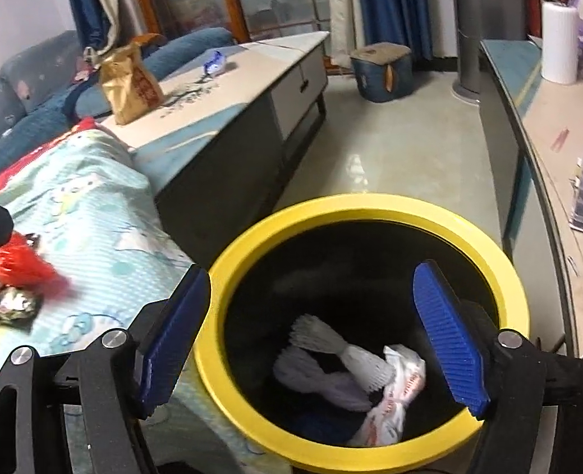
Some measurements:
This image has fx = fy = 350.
The estimated depth of the round yellow-rimmed black trash bin at column 503, row 267 from the camera is twenty-six centimetres.
The estimated depth of the crumpled white wrapper at column 396, row 396 from the camera is thirty-eight centimetres.
The estimated depth of point column 220, row 290 from the camera is twenty-nine centimetres.
The estimated depth of point column 226, row 31 from the camera is two hundred three centimetres.
